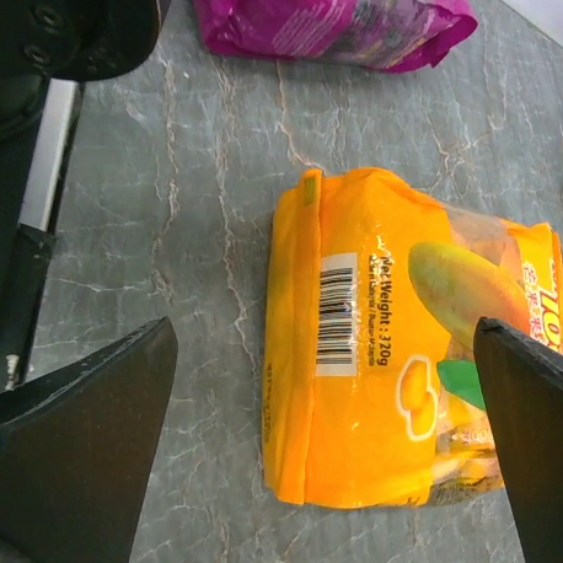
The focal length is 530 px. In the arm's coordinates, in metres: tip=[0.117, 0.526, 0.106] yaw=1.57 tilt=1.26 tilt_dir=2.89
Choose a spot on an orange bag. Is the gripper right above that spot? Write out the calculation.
Orange bag: pixel (389, 355)
Spot straight below the gripper: (186, 359)
Error right in the picture ≈ 0.051 m
Error up in the picture ≈ -0.001 m
Picture right, in the arm's axes = (cos(yaw), sin(yaw)) = (cos(1.57), sin(1.57)) = (0.001, 1.000)
Picture up, in the arm's axes = (-sin(yaw), cos(yaw)) = (-1.000, 0.001)
Move = error right × picture right + error up × picture up = 0.051 × (0.001, 1.000) + (-0.001) × (-1.000, 0.001) = (0.001, 0.051) m
Target = tip + move = (0.117, 0.526) + (0.001, 0.051) = (0.118, 0.577) m
Length of the move = √(0.001² + 0.051²) = 0.051 m
Lined up (within 0.02 m)? 0.051 ≥ 0.02, so no
